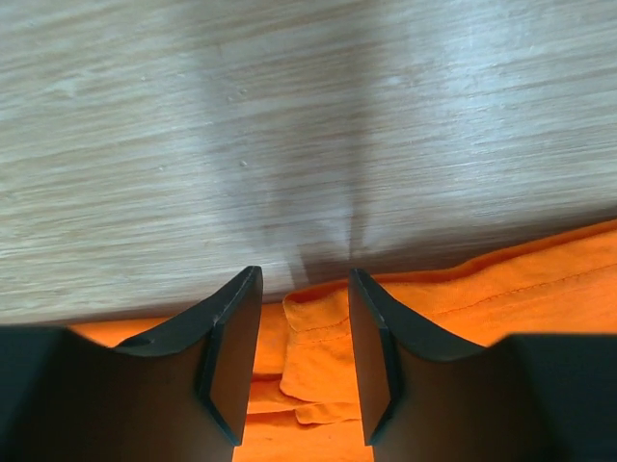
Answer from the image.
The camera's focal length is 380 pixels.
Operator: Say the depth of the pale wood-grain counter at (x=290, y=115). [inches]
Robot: It's 4.8 in away.
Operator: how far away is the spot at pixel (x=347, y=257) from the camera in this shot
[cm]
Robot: Somewhere near 15.8 cm.
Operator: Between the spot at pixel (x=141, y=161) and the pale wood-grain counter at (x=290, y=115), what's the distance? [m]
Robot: The distance is about 0.058 m.
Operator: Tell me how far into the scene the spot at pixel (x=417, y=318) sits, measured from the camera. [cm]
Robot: The spot at pixel (x=417, y=318) sits about 9.4 cm away.
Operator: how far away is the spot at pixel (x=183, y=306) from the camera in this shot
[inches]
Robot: 7.4 in.
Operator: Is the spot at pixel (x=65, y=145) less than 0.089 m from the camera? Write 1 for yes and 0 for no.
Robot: 0
